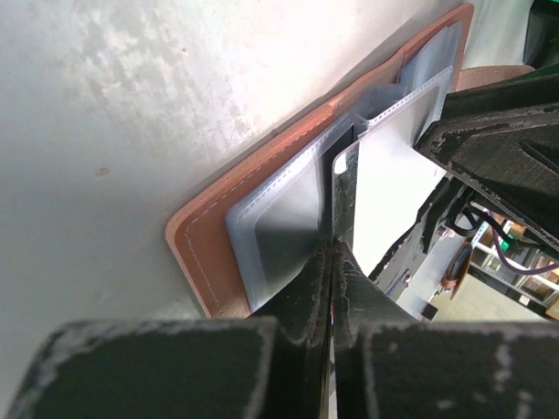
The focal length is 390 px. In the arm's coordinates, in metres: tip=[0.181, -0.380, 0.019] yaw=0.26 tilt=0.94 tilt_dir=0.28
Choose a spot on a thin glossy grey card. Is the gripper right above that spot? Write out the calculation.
Thin glossy grey card: at (344, 193)
Spot straight below the gripper: (313, 236)
Offset right in the picture ≈ 0.011 m
Offset up in the picture ≈ 0.020 m
Picture right, in the arm's axes = (cos(yaw), sin(yaw)) = (cos(0.26), sin(0.26)) = (0.966, 0.257)
Picture up, in the arm's axes = (-sin(yaw), cos(yaw)) = (-0.257, 0.966)
Move = offset right × picture right + offset up × picture up = 0.011 × (0.966, 0.257) + 0.020 × (-0.257, 0.966) = (0.005, 0.022) m
Goal = tip + move = (0.181, -0.380) + (0.005, 0.022) = (0.186, -0.358) m
Length of the move = √(0.005² + 0.022²) = 0.023 m
Lined up (within 0.02 m)? 0.023 ≥ 0.02, so no
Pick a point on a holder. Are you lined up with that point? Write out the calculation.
Holder: at (212, 246)
Spot straight below the gripper: (313, 236)
Offset right in the picture ≈ -0.040 m
Offset up in the picture ≈ 0.043 m (as if seen from straight overhead; perspective puts the point's pixel below the landing spot)
Picture right, in the arm's axes = (cos(yaw), sin(yaw)) = (cos(0.26), sin(0.26)) = (0.966, 0.257)
Picture up, in the arm's axes = (-sin(yaw), cos(yaw)) = (-0.257, 0.966)
Move = offset right × picture right + offset up × picture up = -0.040 × (0.966, 0.257) + 0.043 × (-0.257, 0.966) = (-0.050, 0.031) m
Goal = tip + move = (0.181, -0.380) + (-0.050, 0.031) = (0.131, -0.349) m
Length of the move = √((-0.050)² + 0.031²) = 0.059 m
Lined up (within 0.02 m)? 0.059 ≥ 0.02, so no
